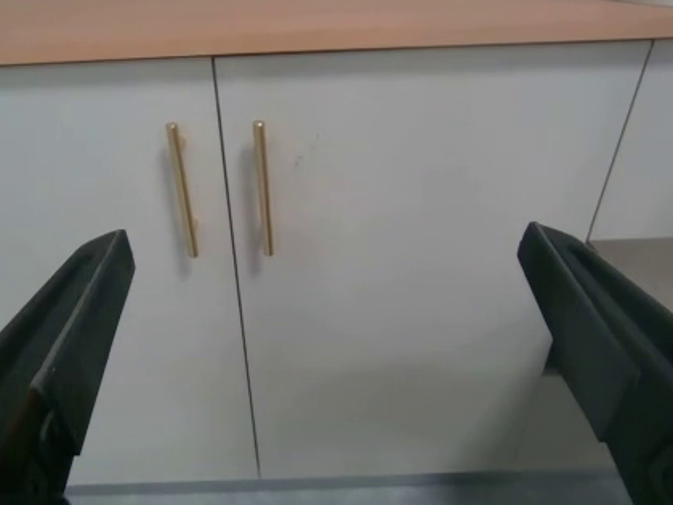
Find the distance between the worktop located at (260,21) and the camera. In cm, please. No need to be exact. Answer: It's 48 centimetres away.
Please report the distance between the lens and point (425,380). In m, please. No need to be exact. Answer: Point (425,380) sits about 0.72 metres away.
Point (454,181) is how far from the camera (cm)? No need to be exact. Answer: Estimated at 55 centimetres.
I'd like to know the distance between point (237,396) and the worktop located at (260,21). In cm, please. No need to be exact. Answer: It's about 47 centimetres.
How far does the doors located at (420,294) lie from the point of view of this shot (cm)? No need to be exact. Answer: Approximately 63 centimetres.
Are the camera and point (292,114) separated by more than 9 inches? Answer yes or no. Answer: yes
